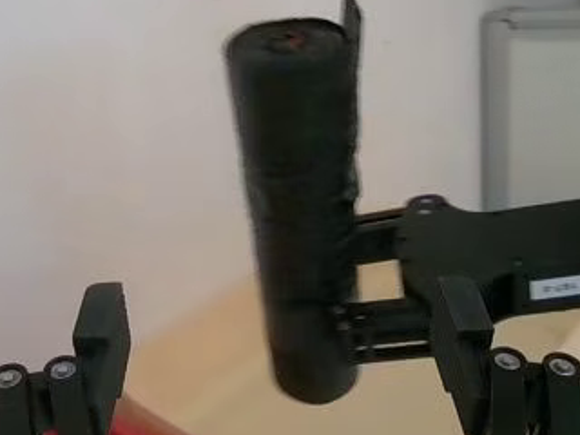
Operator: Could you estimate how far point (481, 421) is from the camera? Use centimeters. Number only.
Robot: 14.7
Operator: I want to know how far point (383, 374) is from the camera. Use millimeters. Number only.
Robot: 636
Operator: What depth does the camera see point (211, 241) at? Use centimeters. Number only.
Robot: 57.6
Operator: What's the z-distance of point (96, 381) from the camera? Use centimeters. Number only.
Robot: 15.1
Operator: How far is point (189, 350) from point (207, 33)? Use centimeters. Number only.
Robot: 24.4
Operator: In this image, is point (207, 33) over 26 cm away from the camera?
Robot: Yep.
